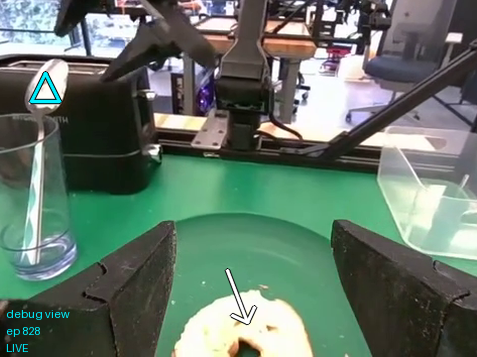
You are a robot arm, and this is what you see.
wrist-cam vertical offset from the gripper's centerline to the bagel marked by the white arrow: Down 0.136 meters
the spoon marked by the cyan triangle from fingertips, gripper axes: Left 0.182 meters, up 0.032 meters, forward 0.224 meters
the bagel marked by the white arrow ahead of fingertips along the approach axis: 0.104 meters
